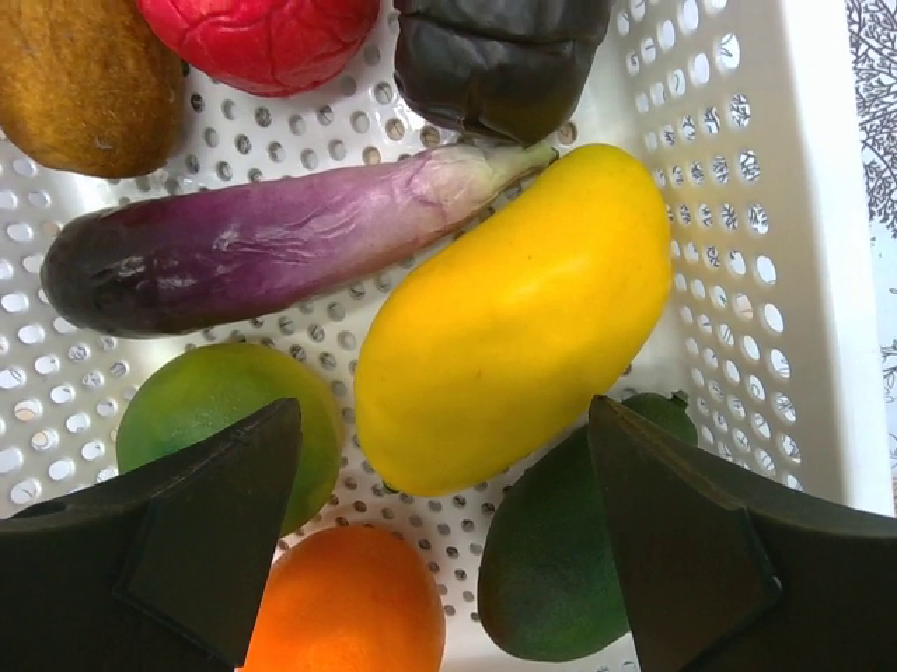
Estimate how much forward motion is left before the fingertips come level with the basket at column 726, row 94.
I'd say 3.3 centimeters.

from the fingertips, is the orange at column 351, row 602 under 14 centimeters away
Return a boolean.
true

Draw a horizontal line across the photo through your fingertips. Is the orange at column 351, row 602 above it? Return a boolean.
False.

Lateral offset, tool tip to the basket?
Just about 6.0 centimeters right.

